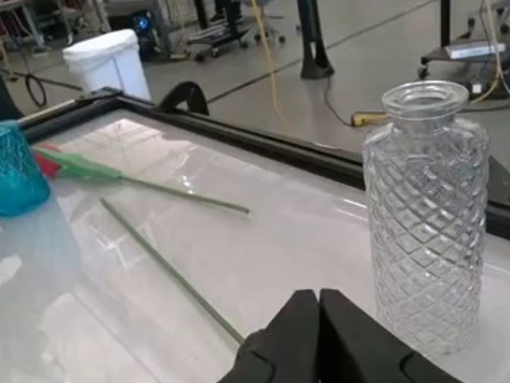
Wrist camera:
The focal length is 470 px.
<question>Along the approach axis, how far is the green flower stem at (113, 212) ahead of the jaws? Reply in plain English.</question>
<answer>The gripper's remaining advance to be level with the green flower stem at (113, 212) is 33.6 cm.</answer>
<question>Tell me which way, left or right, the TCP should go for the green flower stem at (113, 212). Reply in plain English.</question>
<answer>The lateral correction needed for the green flower stem at (113, 212) is to the left.</answer>
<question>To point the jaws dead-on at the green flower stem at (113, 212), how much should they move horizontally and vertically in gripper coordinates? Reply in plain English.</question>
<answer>The in-plane displacement from the gripper axis to the green flower stem at (113, 212) amounts to 16.7 cm to the left and 8.7 cm down.</answer>
